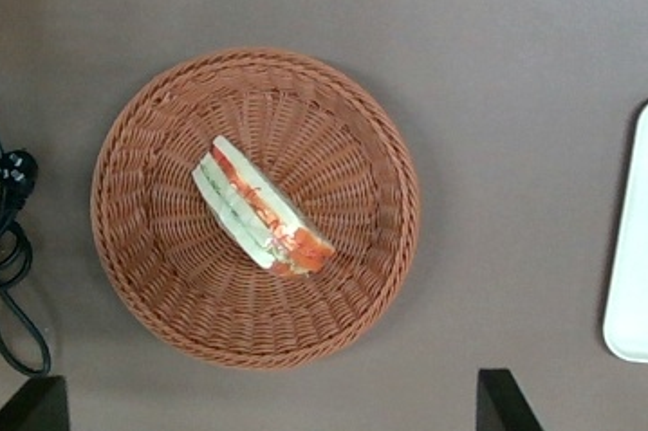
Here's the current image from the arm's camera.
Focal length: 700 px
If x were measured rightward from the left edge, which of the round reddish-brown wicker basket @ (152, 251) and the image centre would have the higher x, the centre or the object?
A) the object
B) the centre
B
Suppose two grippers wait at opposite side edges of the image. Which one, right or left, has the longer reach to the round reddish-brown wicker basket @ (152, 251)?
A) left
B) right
B
